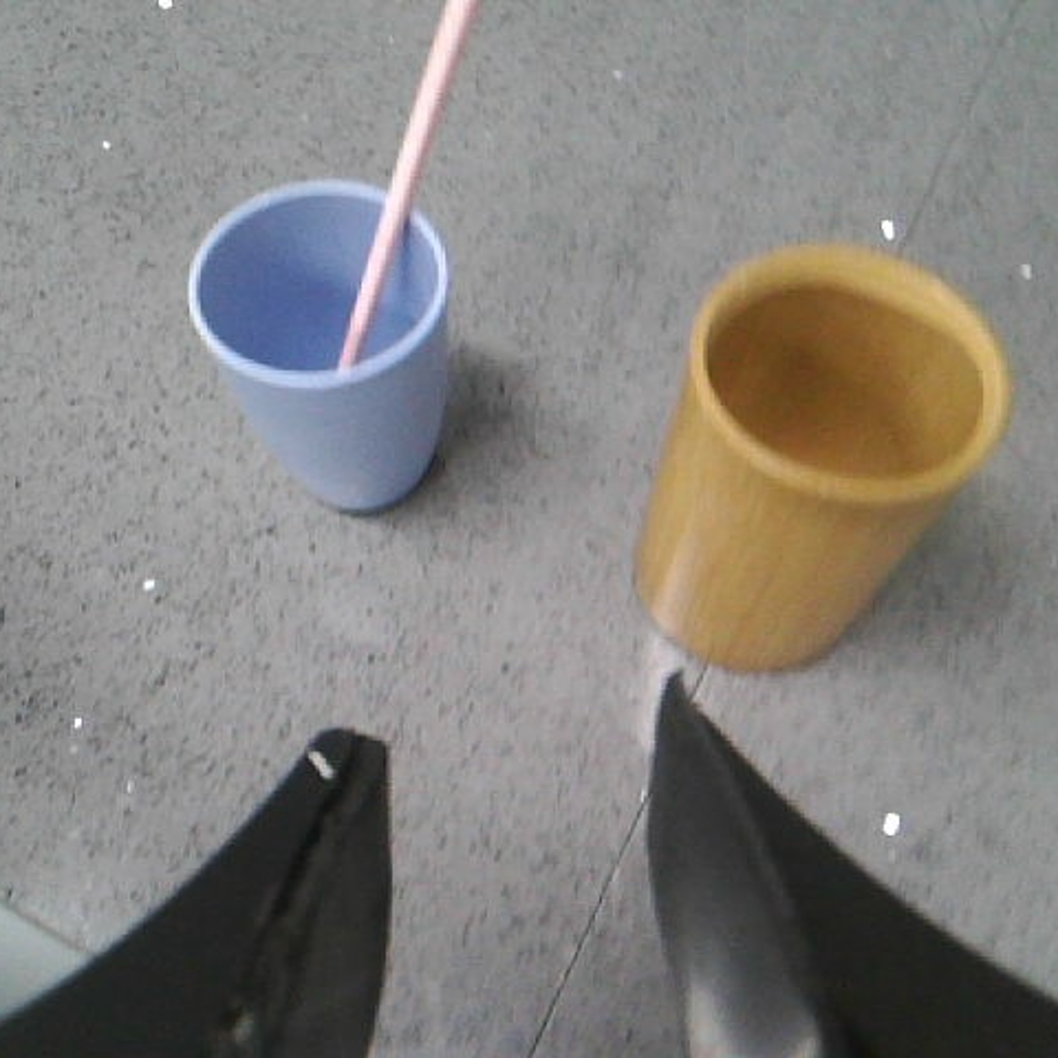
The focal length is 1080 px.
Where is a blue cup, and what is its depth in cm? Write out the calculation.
Position in the image: (276, 270)
Opposite edges: (319, 181), (319, 499)
Size in pixels = 499 - 181 = 318 px
True size: about 10.9 cm
Distance from the camera = focal length * true size / size in pixels = 1080 * 10.9 / 318 = 37.0 cm
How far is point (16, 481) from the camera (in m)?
0.419
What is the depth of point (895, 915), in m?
0.076
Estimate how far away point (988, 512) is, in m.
0.410
